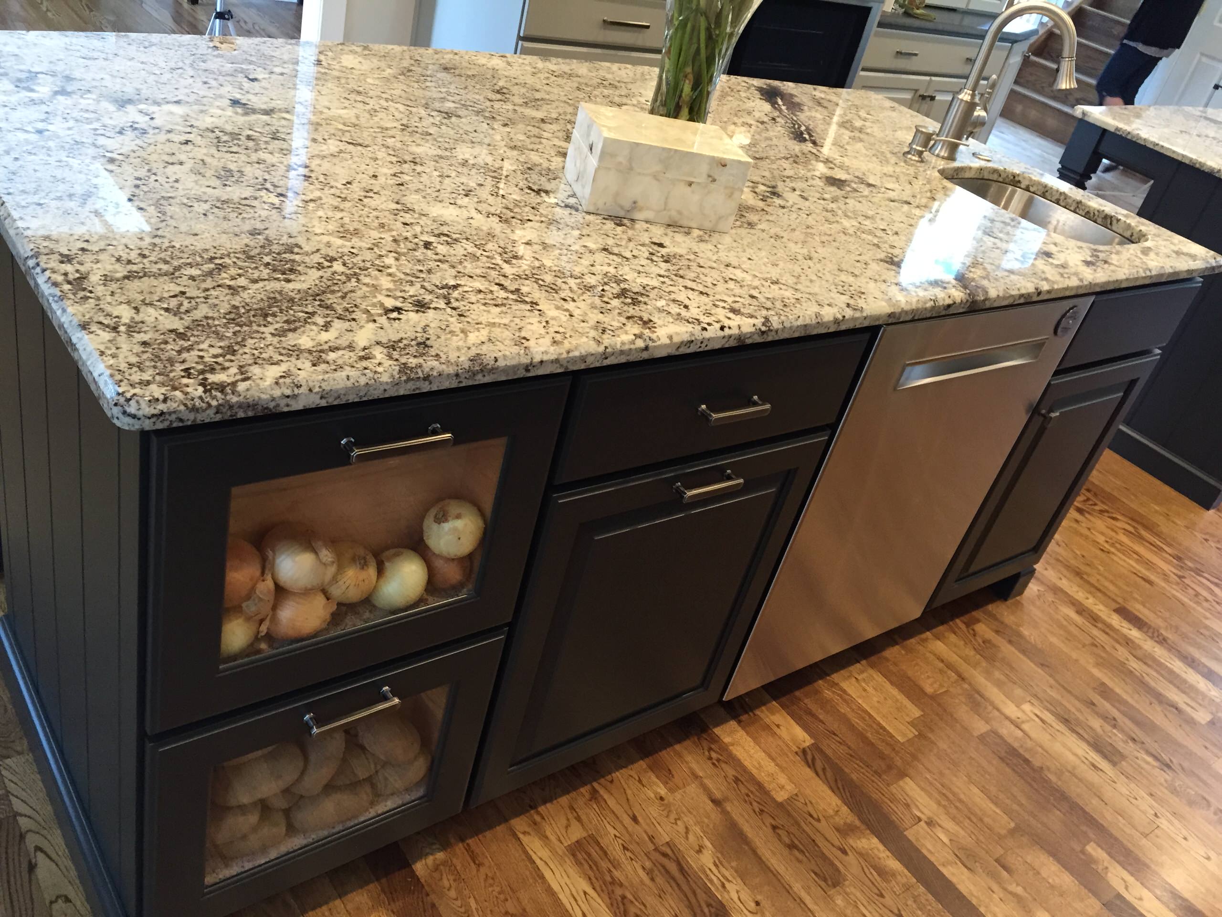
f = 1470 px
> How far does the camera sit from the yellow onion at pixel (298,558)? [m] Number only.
1.57
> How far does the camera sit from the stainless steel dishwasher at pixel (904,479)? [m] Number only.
2.24
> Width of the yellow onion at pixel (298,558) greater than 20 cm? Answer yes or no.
no
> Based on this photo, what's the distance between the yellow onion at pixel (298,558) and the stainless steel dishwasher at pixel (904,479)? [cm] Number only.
103
